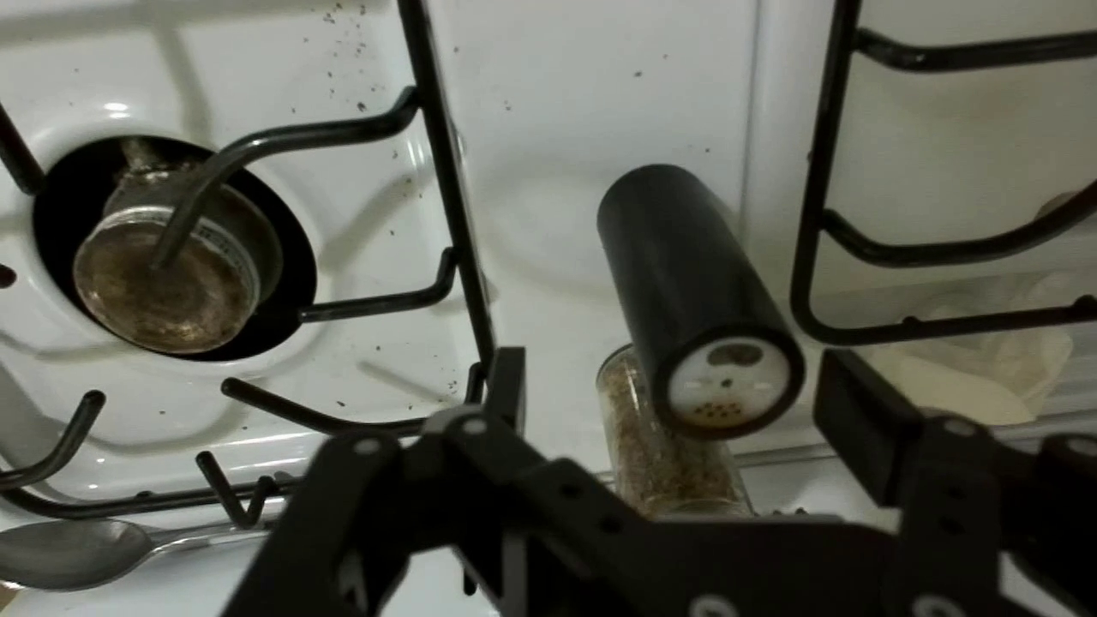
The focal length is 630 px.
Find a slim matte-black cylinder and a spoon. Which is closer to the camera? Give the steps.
Slim matte-black cylinder: at (695, 298), depth: about 16.3 cm
Spoon: at (62, 555), depth: about 27.3 cm
Comparison: 16.3 < 27.3
Closer: slim matte-black cylinder
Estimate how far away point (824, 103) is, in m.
0.198
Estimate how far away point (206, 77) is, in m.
0.211
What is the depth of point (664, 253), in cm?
18.2
